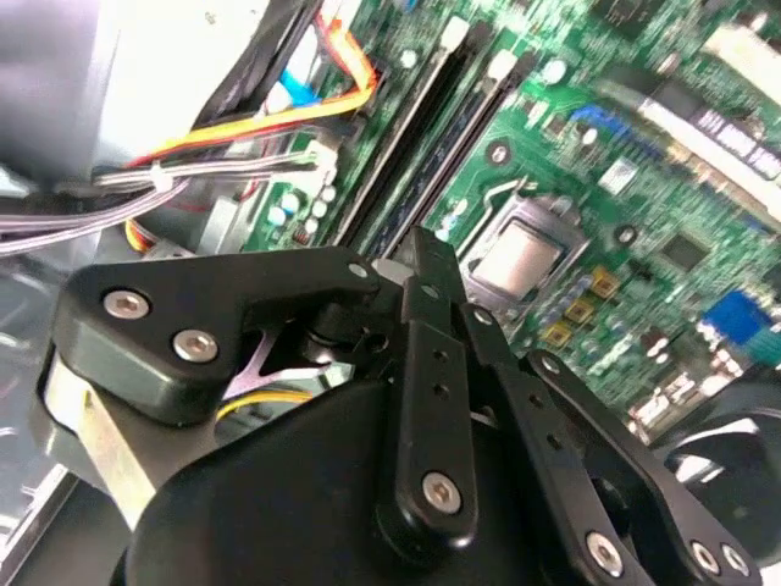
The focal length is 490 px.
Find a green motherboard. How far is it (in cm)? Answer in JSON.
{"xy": [660, 235], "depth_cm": 22.9}
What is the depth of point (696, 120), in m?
0.135
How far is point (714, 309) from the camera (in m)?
0.247
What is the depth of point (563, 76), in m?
0.193
